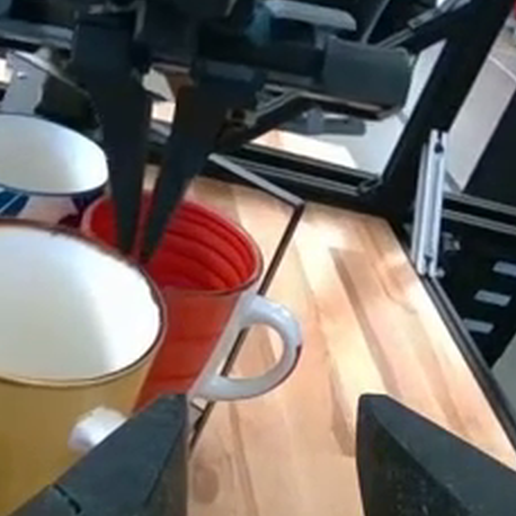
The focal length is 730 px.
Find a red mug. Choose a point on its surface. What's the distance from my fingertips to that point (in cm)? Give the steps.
Where the fingertips would meet: at (284, 428), depth ~ 11.0 cm
Red mug: at (203, 269), depth ~ 36.0 cm
Forward = object depth - fingertip depth = 36.0 - 11.0 = 25.0 cm
Right of the fingertips ~ -1.6 cm
Down from the fingertips ~ -3.5 cm
Straight-line distance = sqrt(forward**2 + right**2 + down**2) = sqrt(25.0**2 + (-1.6)**2 + (-3.5)**2) = 25.3 cm
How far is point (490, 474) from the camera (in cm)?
7.7
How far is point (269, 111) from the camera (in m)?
0.732
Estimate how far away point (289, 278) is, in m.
0.647
